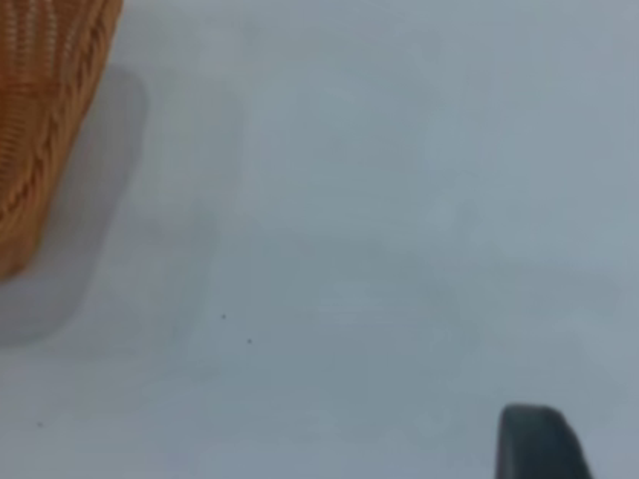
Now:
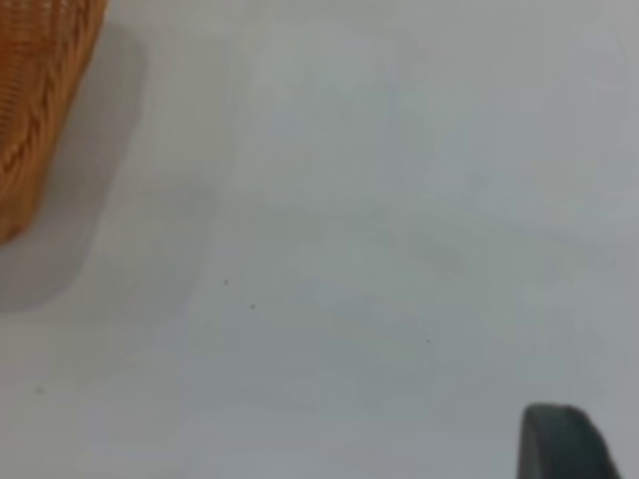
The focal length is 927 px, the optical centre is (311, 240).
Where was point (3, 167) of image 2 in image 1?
[7, 206]
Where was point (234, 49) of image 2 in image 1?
[233, 90]
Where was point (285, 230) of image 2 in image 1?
[281, 267]
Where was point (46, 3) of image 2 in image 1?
[50, 46]
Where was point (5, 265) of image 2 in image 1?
[7, 301]
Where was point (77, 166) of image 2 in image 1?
[78, 204]
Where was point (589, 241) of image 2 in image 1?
[579, 278]
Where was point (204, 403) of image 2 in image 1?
[201, 437]
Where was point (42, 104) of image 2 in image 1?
[45, 145]
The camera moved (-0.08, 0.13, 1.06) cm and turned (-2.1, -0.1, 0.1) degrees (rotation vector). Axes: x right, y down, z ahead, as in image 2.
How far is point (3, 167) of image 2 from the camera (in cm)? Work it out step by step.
Same point in image 1: (7, 206)
Lens distortion: small
With the camera's turn undone = (7, 206) rotated by (2.1, 0.1, -0.1) degrees = (8, 172)
Shift in x = 8 - 3 = 5 px, too small to triangulate
Depth ~ 40.9 cm
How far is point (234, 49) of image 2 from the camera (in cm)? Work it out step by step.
Same point in image 1: (233, 90)
Lens distortion: small
With the camera's turn undone = (233, 90) rotated by (2.1, 0.1, -0.1) degrees = (234, 55)
Shift in y = 55 - 49 = 6 px, too small to triangulate
Depth ~ 56.1 cm
